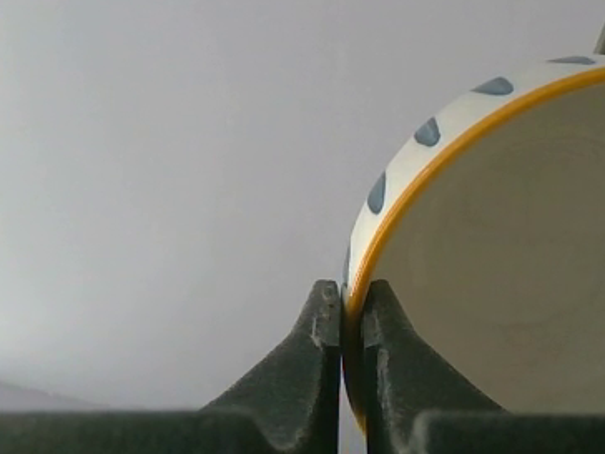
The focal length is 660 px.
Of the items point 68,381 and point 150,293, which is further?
point 68,381

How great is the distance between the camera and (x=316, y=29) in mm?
479

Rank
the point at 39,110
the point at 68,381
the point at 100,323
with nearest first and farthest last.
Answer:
the point at 39,110
the point at 100,323
the point at 68,381

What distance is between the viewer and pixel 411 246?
0.154 metres

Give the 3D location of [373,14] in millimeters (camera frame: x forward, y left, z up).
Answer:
(457, -50, 150)

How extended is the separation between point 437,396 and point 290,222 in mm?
552

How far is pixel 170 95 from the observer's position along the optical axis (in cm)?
55.4

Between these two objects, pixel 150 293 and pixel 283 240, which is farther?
pixel 150 293

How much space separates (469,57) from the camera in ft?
1.509

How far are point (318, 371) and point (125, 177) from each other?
0.572 m

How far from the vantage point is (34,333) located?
34.99 inches

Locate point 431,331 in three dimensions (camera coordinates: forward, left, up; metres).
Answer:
(0.167, -0.033, -0.027)

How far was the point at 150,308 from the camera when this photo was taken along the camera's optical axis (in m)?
0.786

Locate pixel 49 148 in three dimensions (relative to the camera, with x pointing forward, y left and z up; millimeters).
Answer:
(629, 235, 73)

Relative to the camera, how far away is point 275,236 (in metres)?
0.653

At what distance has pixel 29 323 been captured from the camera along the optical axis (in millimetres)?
872

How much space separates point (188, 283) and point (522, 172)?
0.613 meters

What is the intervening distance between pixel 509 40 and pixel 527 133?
13.04 inches

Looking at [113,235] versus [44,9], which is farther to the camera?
[113,235]

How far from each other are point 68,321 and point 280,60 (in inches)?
19.83

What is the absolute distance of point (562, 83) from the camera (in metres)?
0.122

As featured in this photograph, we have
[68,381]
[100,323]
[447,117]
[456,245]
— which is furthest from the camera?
[68,381]
